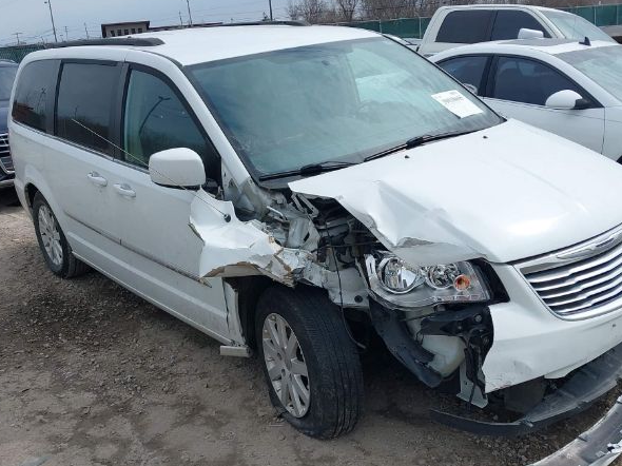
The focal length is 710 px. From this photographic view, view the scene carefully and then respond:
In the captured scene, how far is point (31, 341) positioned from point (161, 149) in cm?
203

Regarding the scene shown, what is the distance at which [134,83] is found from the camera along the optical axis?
4281mm

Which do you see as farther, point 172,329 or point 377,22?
point 377,22

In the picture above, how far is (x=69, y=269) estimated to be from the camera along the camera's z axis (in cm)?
590

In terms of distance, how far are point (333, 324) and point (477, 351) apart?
0.68 metres

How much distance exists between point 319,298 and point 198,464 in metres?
1.04

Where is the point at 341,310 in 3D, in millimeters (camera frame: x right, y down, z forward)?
(138, 358, 3279)

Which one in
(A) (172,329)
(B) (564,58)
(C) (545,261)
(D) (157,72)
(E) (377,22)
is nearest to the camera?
(C) (545,261)

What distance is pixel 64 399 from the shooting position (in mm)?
4232

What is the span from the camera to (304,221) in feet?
10.8

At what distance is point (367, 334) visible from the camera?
11.5 ft

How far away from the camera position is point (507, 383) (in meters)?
2.79

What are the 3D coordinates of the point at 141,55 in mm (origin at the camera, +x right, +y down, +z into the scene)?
(-1011, -1059, 4247)

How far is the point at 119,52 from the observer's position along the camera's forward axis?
14.7ft

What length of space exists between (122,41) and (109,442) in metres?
2.59

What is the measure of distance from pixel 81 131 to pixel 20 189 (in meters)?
1.71

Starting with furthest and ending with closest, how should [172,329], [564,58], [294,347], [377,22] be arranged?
1. [377,22]
2. [564,58]
3. [172,329]
4. [294,347]

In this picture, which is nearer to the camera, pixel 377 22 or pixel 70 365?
pixel 70 365

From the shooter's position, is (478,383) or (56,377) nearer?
(478,383)

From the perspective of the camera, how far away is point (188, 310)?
4.15 m

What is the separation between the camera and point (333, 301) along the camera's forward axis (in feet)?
10.5

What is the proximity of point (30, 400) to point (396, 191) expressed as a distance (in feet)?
8.71

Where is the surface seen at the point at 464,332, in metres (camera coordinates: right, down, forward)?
(0.62, 0.40, 2.88)
